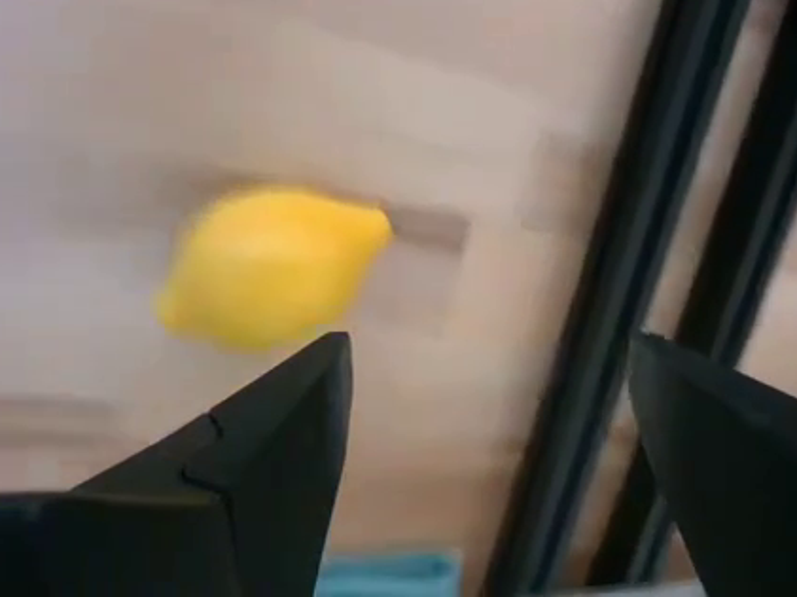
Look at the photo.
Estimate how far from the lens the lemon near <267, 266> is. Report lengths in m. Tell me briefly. The lemon near <267, 266> appears at a camera distance of 0.154 m.
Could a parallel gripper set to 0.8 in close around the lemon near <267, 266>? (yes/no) no
